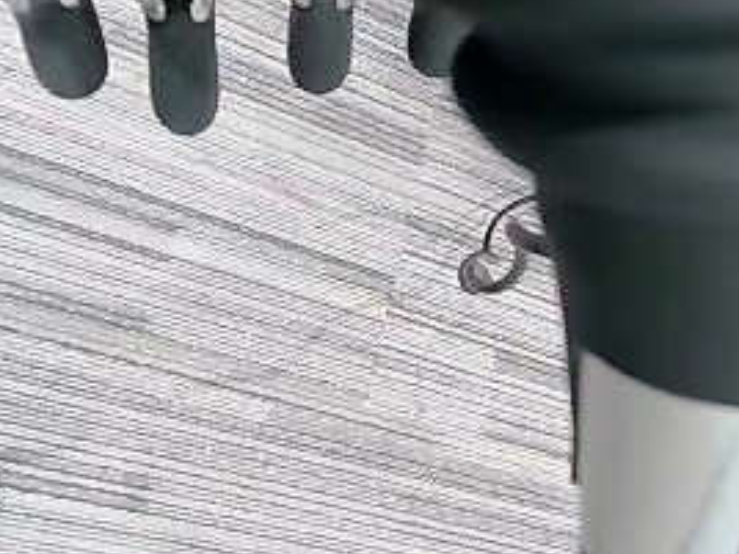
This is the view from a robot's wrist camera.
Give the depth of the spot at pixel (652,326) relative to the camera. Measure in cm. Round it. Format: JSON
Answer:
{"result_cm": 7}
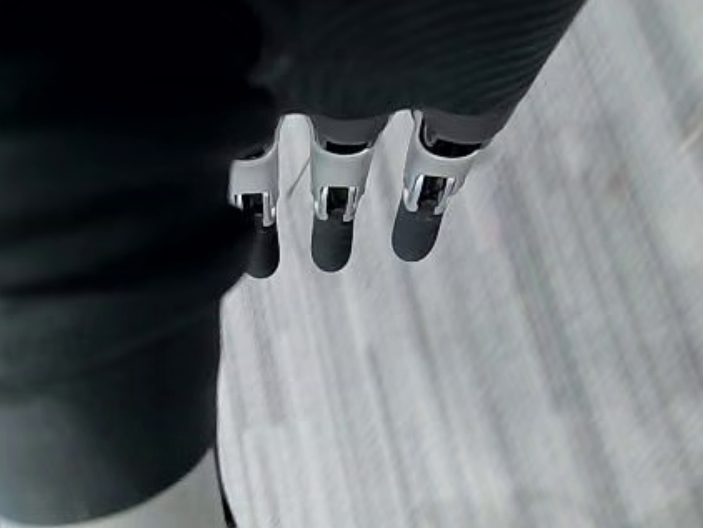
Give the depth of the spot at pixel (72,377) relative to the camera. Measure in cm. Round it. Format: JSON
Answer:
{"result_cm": 5}
